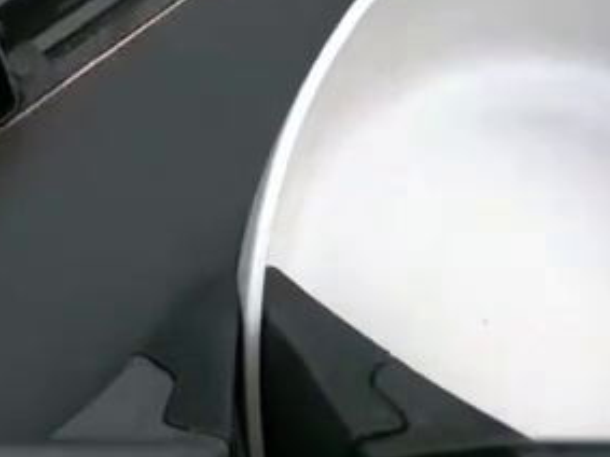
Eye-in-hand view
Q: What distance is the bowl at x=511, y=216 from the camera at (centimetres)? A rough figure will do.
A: 16 cm
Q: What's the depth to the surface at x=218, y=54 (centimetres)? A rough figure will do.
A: 24 cm
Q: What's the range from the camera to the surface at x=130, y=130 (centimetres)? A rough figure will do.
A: 22 cm
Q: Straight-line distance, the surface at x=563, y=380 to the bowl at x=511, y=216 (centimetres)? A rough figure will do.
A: 4 cm
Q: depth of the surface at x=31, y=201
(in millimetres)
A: 209 mm
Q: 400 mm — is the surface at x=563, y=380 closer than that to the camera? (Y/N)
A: Y
